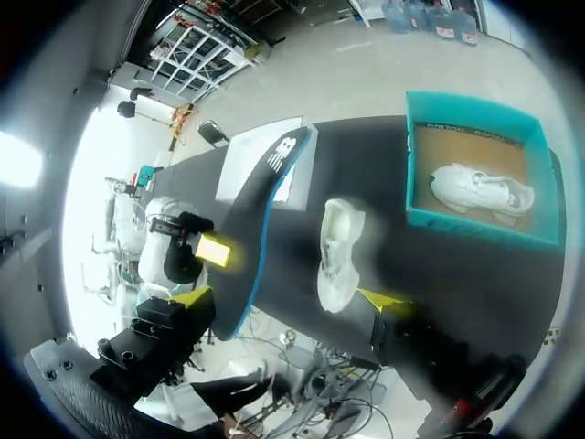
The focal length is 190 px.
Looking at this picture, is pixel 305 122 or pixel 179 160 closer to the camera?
pixel 305 122

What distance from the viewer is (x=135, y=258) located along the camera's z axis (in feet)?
9.36

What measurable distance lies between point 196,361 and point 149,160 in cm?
430.4

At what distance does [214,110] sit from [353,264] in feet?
12.52

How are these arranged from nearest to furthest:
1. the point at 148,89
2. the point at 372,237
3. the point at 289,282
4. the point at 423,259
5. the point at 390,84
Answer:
the point at 423,259 < the point at 372,237 < the point at 289,282 < the point at 390,84 < the point at 148,89

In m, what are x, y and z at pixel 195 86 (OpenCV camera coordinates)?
(-2.355, -3.502, 3.677)

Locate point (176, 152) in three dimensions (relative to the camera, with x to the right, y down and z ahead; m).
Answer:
(-2.679, -1.703, 3.972)

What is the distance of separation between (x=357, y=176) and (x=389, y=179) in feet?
0.31

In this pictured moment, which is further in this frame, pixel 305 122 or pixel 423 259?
pixel 305 122

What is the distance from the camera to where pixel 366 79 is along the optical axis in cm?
134.7

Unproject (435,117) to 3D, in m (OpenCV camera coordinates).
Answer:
(0.386, -0.269, 0.330)

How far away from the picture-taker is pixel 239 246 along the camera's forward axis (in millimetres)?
182

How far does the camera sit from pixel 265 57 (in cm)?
237.4

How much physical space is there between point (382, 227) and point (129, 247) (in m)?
4.51

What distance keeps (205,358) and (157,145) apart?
14.908 ft

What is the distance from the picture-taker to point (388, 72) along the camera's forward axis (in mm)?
1206

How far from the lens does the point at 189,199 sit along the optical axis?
116.2 cm

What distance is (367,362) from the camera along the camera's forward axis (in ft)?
2.95

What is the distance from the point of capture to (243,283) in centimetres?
16.4

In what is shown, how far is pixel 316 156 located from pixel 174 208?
1.532ft

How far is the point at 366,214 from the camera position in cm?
48.4

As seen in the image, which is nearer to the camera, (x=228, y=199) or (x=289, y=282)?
(x=289, y=282)

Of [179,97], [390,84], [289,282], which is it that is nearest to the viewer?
[289,282]
